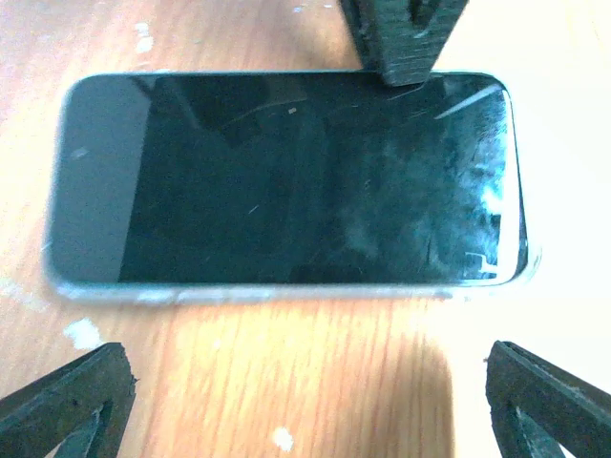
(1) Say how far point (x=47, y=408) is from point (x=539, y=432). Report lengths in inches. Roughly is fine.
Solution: 4 in
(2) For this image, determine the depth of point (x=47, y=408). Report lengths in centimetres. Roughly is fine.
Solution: 7 cm
